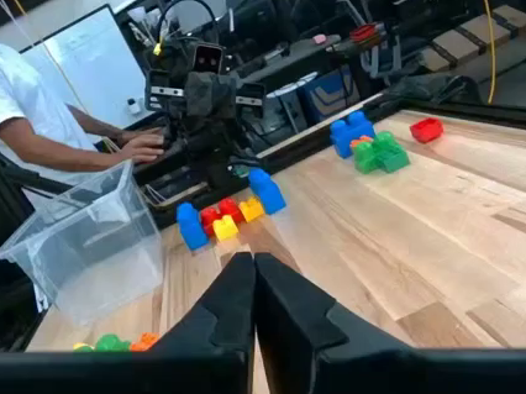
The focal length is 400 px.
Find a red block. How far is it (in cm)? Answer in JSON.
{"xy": [429, 130], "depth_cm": 57.1}
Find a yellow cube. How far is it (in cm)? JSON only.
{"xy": [251, 206], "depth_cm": 61.1}
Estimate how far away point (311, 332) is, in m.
0.06
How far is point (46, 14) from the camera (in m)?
3.33
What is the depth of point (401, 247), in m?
0.39
